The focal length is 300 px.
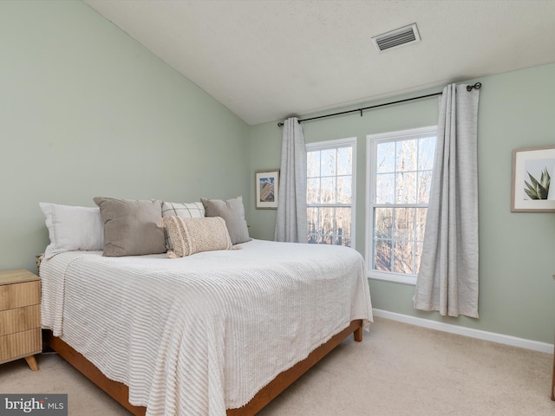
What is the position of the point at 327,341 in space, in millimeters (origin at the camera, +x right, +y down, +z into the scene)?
(339, 911, 2057)

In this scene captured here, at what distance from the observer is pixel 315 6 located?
2211 millimetres

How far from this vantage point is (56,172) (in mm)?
2463

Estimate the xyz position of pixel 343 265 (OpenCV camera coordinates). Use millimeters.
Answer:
(492, 428, 2246)

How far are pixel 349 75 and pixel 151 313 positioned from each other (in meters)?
2.66

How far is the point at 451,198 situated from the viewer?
2.67 metres

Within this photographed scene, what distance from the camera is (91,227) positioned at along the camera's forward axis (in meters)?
2.30

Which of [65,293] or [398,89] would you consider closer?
[65,293]

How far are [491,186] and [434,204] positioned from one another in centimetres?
46

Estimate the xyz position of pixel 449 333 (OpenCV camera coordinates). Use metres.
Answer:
(1.58, 1.15, 2.77)

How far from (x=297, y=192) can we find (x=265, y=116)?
113cm

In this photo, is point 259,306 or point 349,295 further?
point 349,295

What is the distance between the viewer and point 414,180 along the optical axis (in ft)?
10.1

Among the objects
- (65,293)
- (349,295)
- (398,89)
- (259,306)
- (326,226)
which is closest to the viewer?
(259,306)

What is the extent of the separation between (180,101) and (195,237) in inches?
73.3

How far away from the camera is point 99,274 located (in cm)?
169

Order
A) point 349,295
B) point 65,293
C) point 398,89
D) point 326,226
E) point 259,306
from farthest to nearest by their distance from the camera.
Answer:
point 326,226 → point 398,89 → point 349,295 → point 65,293 → point 259,306

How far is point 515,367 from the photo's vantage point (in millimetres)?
2182

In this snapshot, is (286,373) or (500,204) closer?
(286,373)

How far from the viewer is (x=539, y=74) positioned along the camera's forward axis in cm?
242

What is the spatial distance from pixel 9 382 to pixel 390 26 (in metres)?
3.53

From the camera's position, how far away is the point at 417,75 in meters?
2.75

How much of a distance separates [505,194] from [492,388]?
5.00 feet
